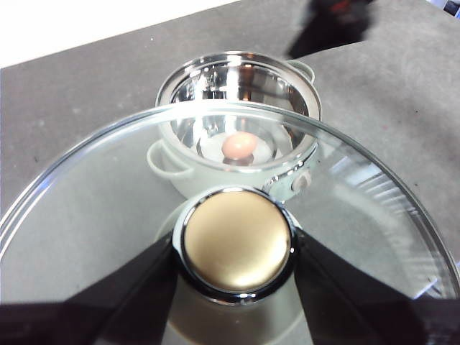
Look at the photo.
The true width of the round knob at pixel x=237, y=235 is 0.034 metres.
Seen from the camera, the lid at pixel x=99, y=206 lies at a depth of 0.509 metres.
